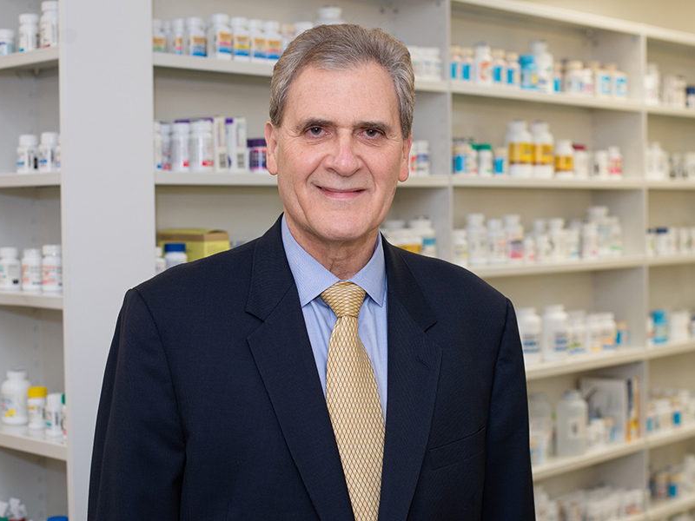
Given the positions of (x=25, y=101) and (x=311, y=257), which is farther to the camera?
(x=25, y=101)

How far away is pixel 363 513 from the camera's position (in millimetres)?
1252

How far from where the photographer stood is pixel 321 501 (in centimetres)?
121

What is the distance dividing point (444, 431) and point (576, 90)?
8.47 feet

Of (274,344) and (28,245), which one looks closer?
(274,344)

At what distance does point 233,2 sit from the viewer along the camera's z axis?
9.48ft

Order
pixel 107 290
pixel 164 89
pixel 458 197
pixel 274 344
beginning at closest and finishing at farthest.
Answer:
pixel 274 344, pixel 107 290, pixel 164 89, pixel 458 197

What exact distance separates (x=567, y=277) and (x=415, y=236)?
1.24 metres

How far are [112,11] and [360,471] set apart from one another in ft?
5.09

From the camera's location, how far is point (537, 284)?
379 centimetres

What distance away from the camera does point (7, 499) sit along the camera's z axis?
2.59 meters

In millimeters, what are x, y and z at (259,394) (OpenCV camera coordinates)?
(-136, 208, 1255)

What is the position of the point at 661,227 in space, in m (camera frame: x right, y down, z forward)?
(1.57, -0.16, 3.98)

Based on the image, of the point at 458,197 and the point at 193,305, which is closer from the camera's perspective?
the point at 193,305

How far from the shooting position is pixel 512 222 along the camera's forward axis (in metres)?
3.35

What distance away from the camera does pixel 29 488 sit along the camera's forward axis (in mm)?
2659

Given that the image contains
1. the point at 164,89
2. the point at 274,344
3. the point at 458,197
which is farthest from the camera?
the point at 458,197

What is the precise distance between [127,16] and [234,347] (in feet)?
4.45

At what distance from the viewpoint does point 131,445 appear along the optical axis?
1.23m

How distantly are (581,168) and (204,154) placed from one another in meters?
1.84

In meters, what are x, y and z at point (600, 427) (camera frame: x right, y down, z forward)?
(1.14, 0.75, 3.61)

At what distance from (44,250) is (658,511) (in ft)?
9.97

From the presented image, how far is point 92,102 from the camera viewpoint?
7.23ft
